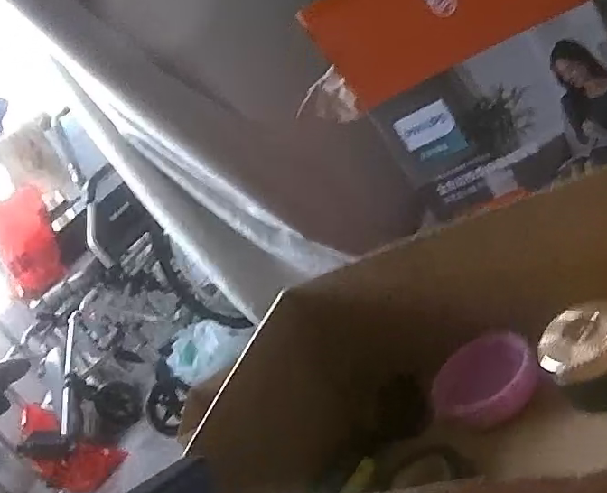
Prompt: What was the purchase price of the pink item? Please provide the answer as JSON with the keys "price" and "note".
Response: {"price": null, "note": "The price cannot be determined from the photo."}

Prompt: For this image, determine the depth of the pink bowl located at [485, 378]. (Unit: inches)
Response: About 15.7 inches.

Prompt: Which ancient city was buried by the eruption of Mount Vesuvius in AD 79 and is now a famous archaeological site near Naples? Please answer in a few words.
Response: Pompeii

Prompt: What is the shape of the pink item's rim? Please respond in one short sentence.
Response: The rim of the pink item is round.

Prompt: How far apart, point to point, are the orange printed carton located at [473, 48] and point [243, 166] (inches)?
Response: About 20.9 inches, straight-line.

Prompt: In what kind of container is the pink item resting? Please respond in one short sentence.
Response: It is resting inside an open cardboard box.

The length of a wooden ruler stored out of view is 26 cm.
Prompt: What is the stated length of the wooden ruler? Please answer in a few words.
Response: 26 cm

Prompt: What is the true 3D distance from the gold-lidded dark jar located at [593, 350] to the pink bowl located at [485, 378] (inches)?
Response: Straight line: 3.7 inches.

Prompt: Camera distance of the gold-lidded dark jar located at [593, 350] (inches)?
Response: It's about 12.5 inches away.

